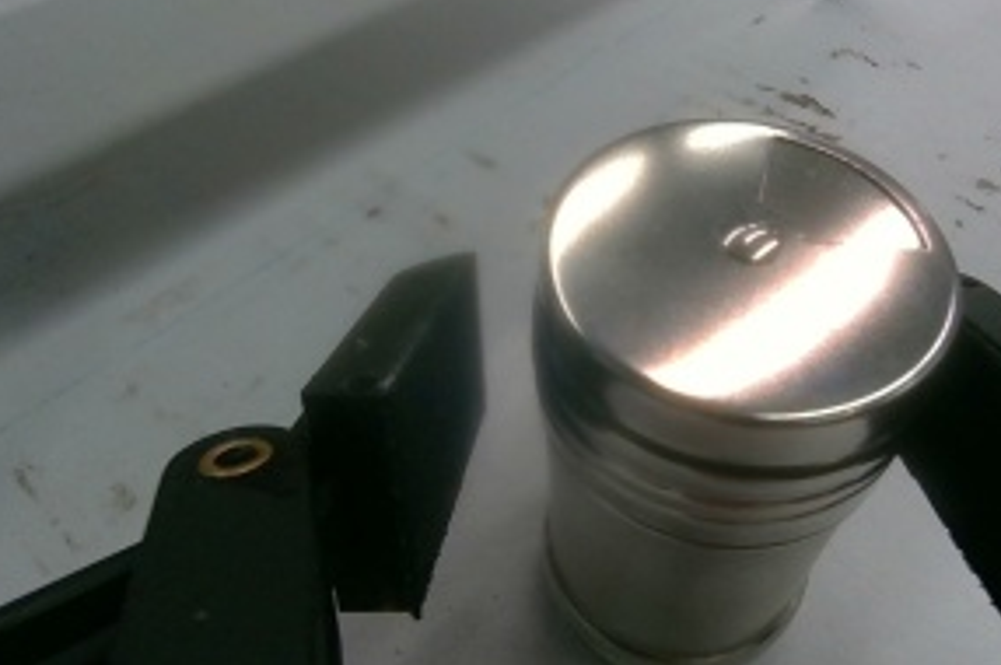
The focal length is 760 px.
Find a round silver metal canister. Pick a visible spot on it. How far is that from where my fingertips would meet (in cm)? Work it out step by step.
Where the fingertips would meet: pixel (671, 338), depth ~ 11.4 cm
Round silver metal canister: pixel (747, 313), depth ~ 6.7 cm
Ahead = object depth - fingertip depth = 6.7 - 11.4 = -4.7 cm
Right of the fingertips ~ 0.3 cm
Down from the fingertips ~ -0.5 cm
Straight-line distance = sqrt(ahead**2 + right**2 + down**2) = sqrt((-4.7)**2 + 0.3**2 + (-0.5)**2) = 4.7 cm
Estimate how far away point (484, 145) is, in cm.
20.5
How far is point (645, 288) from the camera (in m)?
0.068
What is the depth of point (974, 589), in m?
0.131
